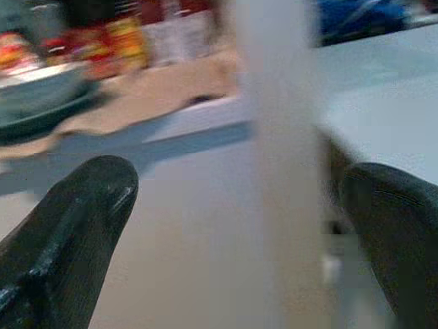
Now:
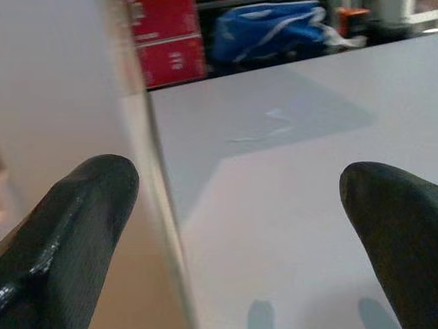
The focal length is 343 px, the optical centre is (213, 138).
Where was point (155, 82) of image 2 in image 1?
hidden
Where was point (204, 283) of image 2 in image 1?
[351, 144]
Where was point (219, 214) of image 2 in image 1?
[348, 118]
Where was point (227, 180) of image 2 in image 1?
[348, 103]
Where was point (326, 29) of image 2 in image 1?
[409, 6]
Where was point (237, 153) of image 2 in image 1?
[350, 90]
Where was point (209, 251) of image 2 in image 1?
[349, 132]
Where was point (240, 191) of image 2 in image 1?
[360, 107]
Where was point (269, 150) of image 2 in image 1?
[376, 87]
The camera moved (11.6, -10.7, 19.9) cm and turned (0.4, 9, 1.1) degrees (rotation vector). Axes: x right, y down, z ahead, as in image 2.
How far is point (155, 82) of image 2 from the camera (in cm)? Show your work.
Same point in image 1: hidden, so can't triangulate
Estimated depth ≈ 85.1 cm
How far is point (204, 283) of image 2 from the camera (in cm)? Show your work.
Same point in image 1: (351, 144)
Lens distortion: small
With the camera's turn undone = (351, 144) rotated by (-0.4, -9, -1.1) degrees = (292, 144)
Parallax in y = 144 − 283 = -139 px
Pixels from centre = 144 − 138 = 6 px
Depth = (focal length × move down − pixels from centre × move ahead) ÷ parallax = (343 × (-10.7) − 6 × 19.9) ÷ (-139) = (-3670.1 − 119.4) ÷ (-139) = -3789.5 ÷ (-139) = 27.3 cm
